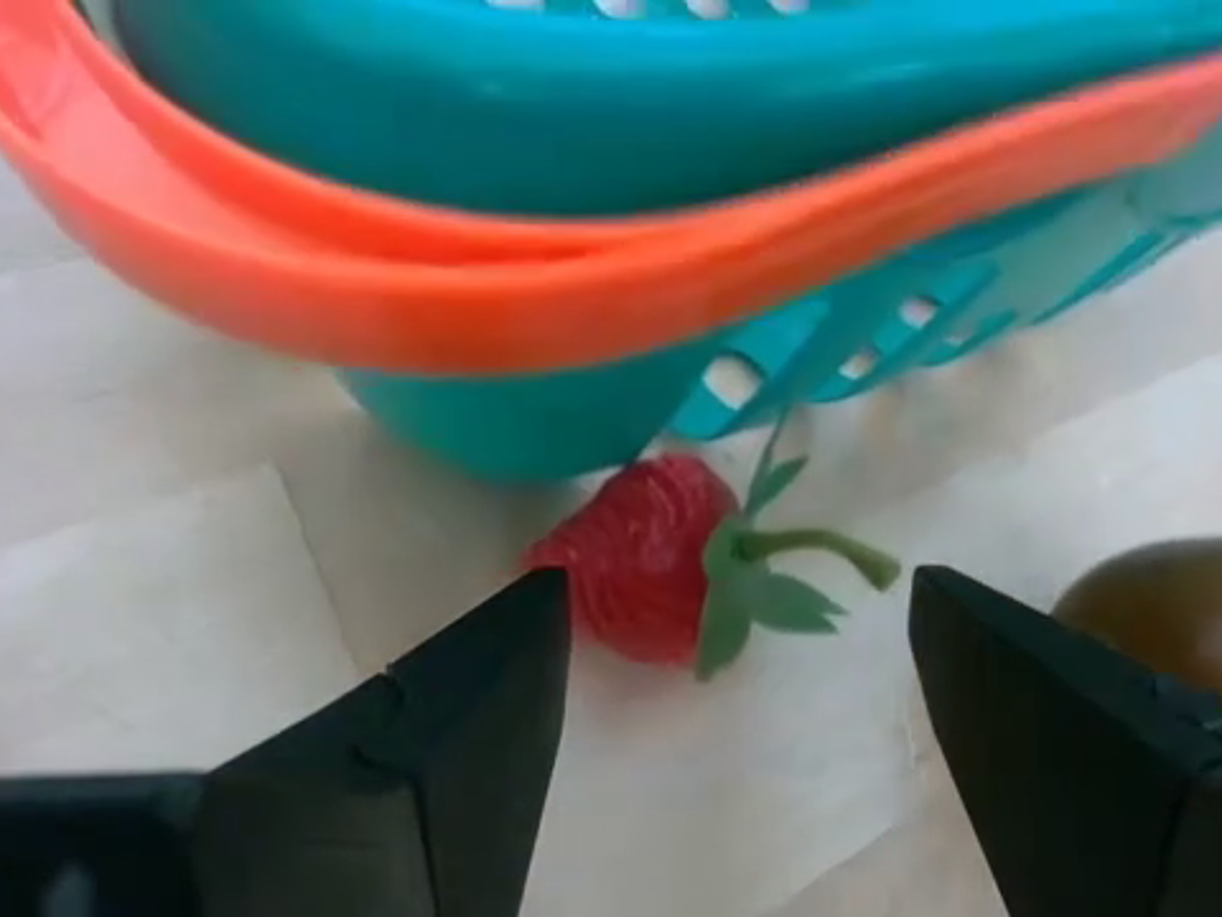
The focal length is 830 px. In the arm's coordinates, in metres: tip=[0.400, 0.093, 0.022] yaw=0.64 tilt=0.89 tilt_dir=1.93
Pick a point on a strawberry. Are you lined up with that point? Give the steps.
Strawberry: pixel (635, 554)
Where the gripper would land if it went straight down: (703, 645)
Gap right in the picture ≈ -0.013 m
Gap up in the picture ≈ 0.010 m
Picture right, in the arm's axes = (cos(yaw), sin(yaw)) = (cos(0.64), sin(0.64)) = (0.802, 0.597)
Picture up, in the arm's axes = (-sin(yaw), cos(yaw)) = (-0.597, 0.802)
Move = gap right * picture right + gap up * picture up = -0.013 * (0.802, 0.597) + 0.010 * (-0.597, 0.802) = (-0.016, 0.000) m
Goal = tip + move = (0.400, 0.093) + (-0.016, 0.000) = (0.384, 0.093) m
Length of the move = sqrt((-0.016)^2 + 0.000^2) = 0.016 m
Lined up (within 0.02 m)? 0.016 < 0.02, so yes
